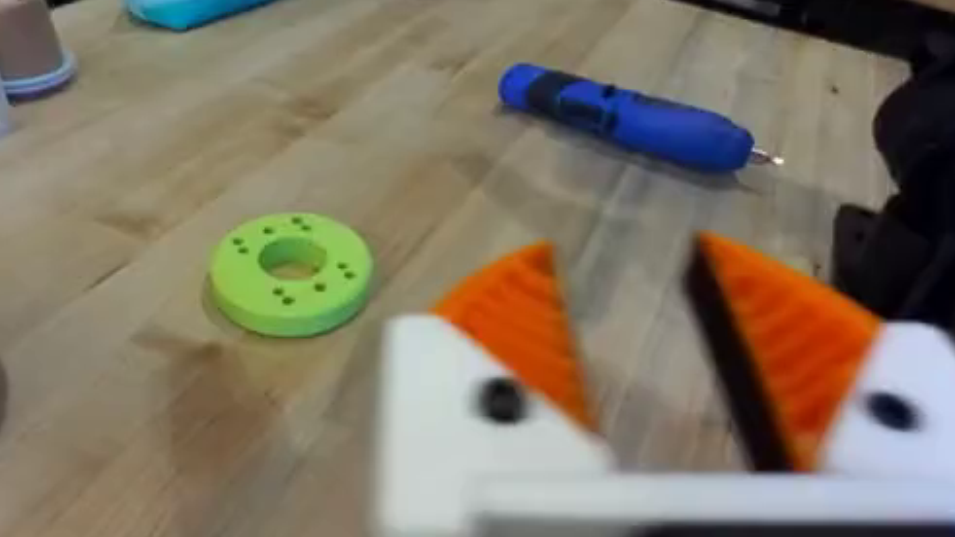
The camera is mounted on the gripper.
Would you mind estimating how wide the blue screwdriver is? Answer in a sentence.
To grasp the blue screwdriver, the gripper must open about 0.044 metres.
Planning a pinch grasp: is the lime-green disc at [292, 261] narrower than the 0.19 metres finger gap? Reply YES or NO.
YES
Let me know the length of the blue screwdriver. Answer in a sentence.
Measured along its longest side, the blue screwdriver is about 0.241 metres.
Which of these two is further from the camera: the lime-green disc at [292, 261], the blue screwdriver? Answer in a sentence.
Checking the lime-green disc at [292, 261] against the blue screwdriver, the farther from the camera turns out to be the blue screwdriver.
